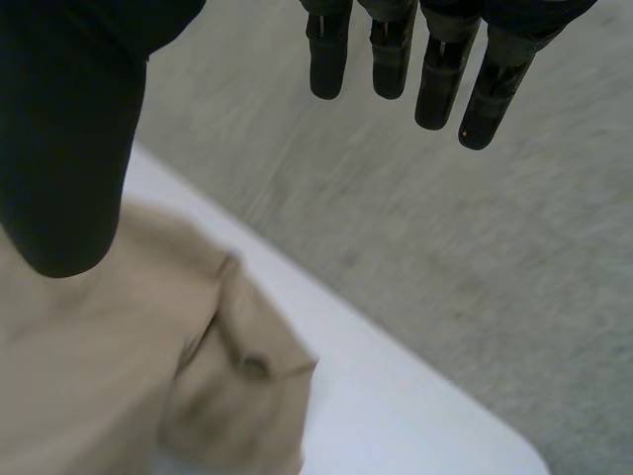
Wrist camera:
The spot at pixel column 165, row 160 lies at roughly 79.2 centimetres from the camera.
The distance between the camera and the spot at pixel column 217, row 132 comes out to 74.2 centimetres.
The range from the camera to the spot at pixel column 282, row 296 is 65.5 centimetres.
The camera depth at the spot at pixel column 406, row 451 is 53.3 centimetres.
